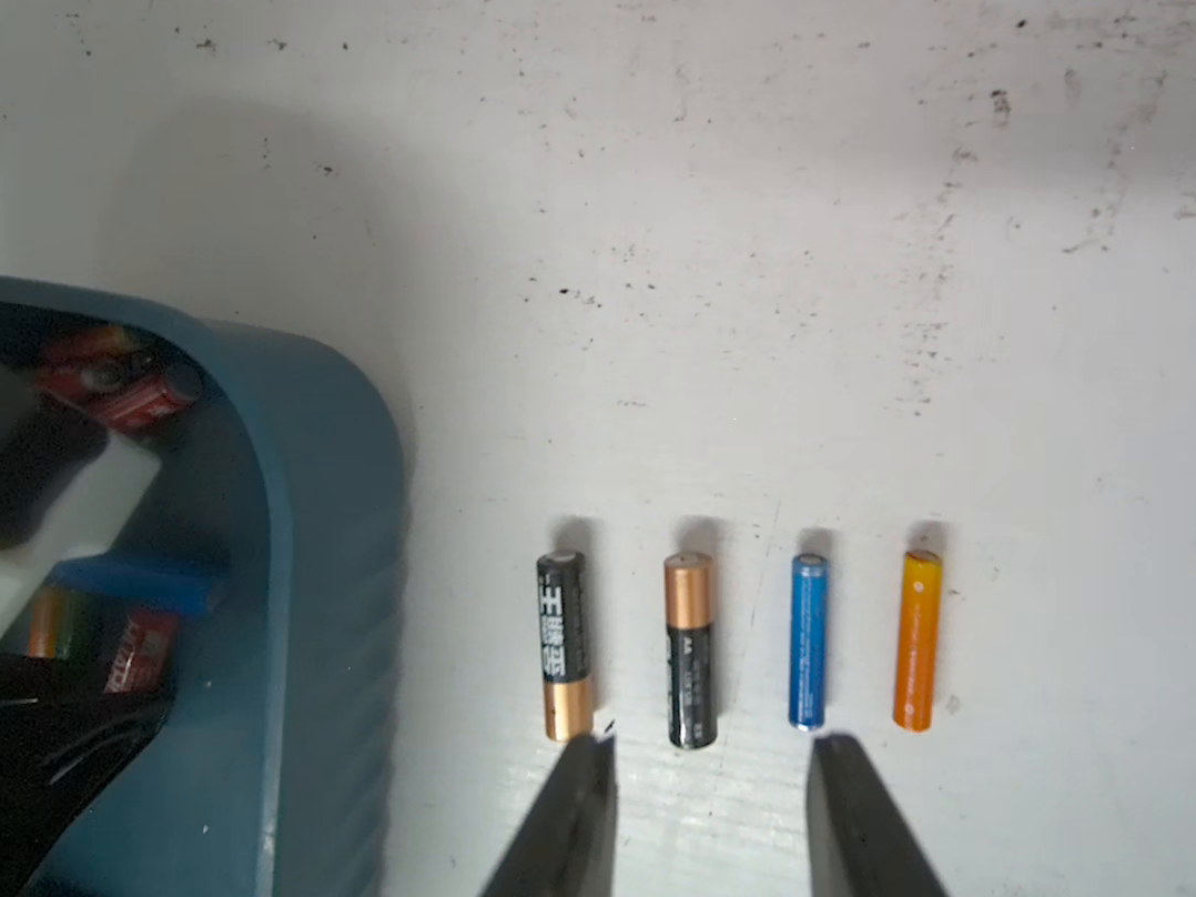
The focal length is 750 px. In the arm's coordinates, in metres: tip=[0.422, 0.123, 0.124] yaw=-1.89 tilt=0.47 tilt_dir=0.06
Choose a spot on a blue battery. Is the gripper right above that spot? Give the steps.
Blue battery: at (813, 574)
Where the gripper would land: (774, 533)
Offset right in the picture ≈ 0.011 m
Offset up in the picture ≈ -0.008 m
Picture right, in the arm's axes = (cos(yaw), sin(yaw)) = (cos(-1.89), sin(-1.89)) = (-0.314, -0.949)
Picture up, in the arm's axes = (-sin(yaw), cos(yaw)) = (0.949, -0.314)
Move = offset right × picture right + offset up × picture up = 0.011 × (-0.314, -0.949) + (-0.008) × (0.949, -0.314) = (-0.011, -0.008) m
Goal = tip + move = (0.422, 0.123) + (-0.011, -0.008) = (0.411, 0.115) m
Distance to move = √((-0.011)² + (-0.008)²) = 0.014 m
Lined up (within 0.02 m)? 0.014 < 0.02, so yes
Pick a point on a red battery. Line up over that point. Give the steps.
Red battery: at (148, 640)
Where the gripper would land: (774, 533)
Offset right in the picture ≈ -0.201 m
Offset up in the picture ≈ -0.042 m
Picture right, in the arm's axes = (cos(yaw), sin(yaw)) = (cos(-1.89), sin(-1.89)) = (-0.314, -0.949)
Picture up, in the arm's axes = (-sin(yaw), cos(yaw)) = (0.949, -0.314)
Move = offset right × picture right + offset up × picture up = -0.201 × (-0.314, -0.949) + (-0.042) × (0.949, -0.314) = (0.023, 0.204) m
Goal = tip + move = (0.422, 0.123) + (0.023, 0.204) = (0.445, 0.327) m
Distance to move = √(0.023² + 0.204²) = 0.205 m
Lined up already (within 0.02 m)? 0.205 ≥ 0.02, so no
